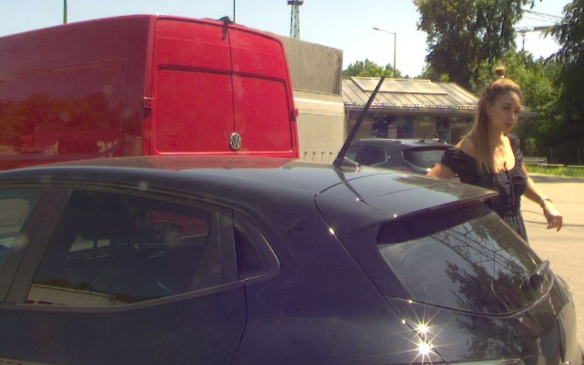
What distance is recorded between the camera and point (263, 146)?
229 inches

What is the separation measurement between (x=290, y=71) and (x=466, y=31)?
200 ft

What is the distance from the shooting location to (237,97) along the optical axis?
5.61m

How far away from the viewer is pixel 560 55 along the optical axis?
53240 mm

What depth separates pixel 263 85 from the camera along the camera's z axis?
19.2 feet

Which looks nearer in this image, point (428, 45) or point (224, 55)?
point (224, 55)

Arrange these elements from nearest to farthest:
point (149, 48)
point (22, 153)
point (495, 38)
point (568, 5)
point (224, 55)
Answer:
point (149, 48) < point (224, 55) < point (22, 153) < point (568, 5) < point (495, 38)

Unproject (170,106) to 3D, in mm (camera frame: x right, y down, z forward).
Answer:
(-925, -565, 5107)

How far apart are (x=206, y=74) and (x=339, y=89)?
4.35 m

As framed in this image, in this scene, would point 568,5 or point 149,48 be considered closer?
point 149,48

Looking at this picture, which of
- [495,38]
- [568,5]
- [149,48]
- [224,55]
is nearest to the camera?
[149,48]

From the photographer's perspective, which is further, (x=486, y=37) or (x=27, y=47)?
(x=486, y=37)

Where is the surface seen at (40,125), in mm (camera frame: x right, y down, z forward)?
(-2152, -478, 5807)

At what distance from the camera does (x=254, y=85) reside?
19.0 feet

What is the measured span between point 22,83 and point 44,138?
66 cm

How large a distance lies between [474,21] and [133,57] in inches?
2664

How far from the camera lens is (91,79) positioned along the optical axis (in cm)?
538

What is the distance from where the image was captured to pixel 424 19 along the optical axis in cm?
6325

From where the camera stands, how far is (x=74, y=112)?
5497 mm

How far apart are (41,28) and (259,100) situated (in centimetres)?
205

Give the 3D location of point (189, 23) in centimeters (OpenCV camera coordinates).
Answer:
(-82, -123, 528)

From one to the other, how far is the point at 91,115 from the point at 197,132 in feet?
2.82

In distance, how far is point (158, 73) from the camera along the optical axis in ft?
16.6
